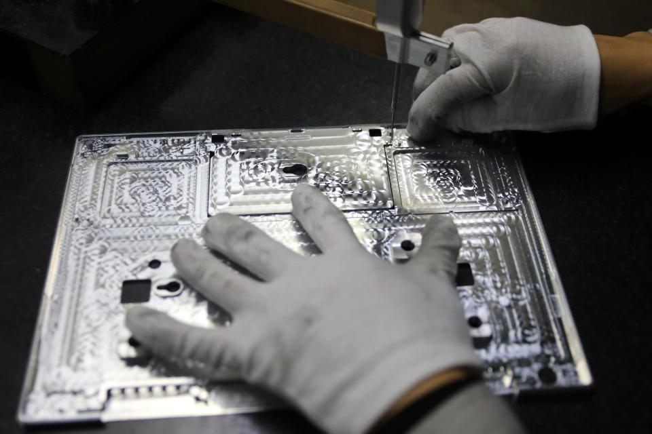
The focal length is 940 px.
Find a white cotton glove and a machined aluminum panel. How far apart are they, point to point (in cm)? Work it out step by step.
White cotton glove: at (511, 80), depth ≈ 72.4 cm
Machined aluminum panel: at (259, 186), depth ≈ 73.5 cm
Offset across the image ≈ 21.1 cm
Depth offset = 73.5 - 72.4 = 1.1 cm
Total distance = √(offset across the image² + depth offset²) = √(21.1² + 1.1²) = 21.1 cm
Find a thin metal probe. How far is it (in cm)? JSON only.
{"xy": [394, 96], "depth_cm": 71.2}
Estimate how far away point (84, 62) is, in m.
0.762
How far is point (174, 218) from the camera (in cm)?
71.5
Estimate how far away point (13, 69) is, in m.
0.804
